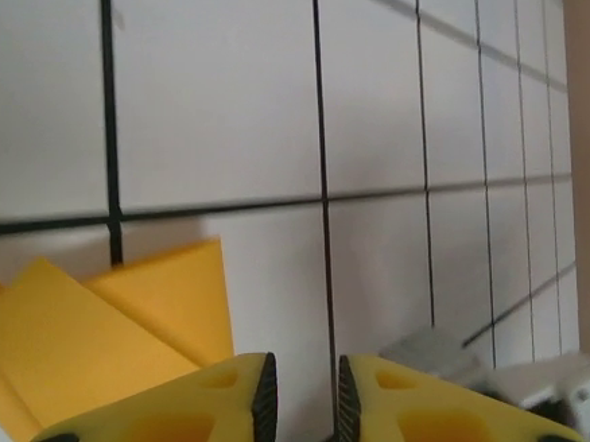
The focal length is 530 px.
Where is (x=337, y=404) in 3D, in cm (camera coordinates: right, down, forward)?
(1.8, 7.8, 23.1)

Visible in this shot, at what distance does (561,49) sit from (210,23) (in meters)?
0.537

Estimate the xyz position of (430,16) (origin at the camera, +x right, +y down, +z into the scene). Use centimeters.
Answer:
(8.1, -12.2, 30.8)

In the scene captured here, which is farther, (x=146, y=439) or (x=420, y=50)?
(x=420, y=50)

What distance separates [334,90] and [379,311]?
4.22 inches

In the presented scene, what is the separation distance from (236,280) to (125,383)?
5.2 cm

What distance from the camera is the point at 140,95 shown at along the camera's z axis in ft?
0.500

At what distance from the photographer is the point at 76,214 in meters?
0.138

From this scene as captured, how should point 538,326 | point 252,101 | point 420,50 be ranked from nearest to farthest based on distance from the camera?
point 252,101
point 420,50
point 538,326

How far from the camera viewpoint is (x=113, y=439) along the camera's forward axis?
6.6cm

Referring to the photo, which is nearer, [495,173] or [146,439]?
[146,439]

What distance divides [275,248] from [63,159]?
0.086 m

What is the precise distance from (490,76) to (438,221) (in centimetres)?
14.9

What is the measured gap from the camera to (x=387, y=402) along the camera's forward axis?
0.074 meters

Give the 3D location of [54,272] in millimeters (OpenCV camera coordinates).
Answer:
(-57, 12, 127)

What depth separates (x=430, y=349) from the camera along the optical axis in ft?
0.608

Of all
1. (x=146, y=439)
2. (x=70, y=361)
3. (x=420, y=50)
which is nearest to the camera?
(x=146, y=439)

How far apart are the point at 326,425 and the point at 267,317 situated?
6.2cm

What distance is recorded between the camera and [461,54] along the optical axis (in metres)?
0.346

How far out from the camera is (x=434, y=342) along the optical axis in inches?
7.43

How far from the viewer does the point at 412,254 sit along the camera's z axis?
0.942 feet

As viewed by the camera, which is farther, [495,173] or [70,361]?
[495,173]

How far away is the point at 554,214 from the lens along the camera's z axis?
0.539 metres
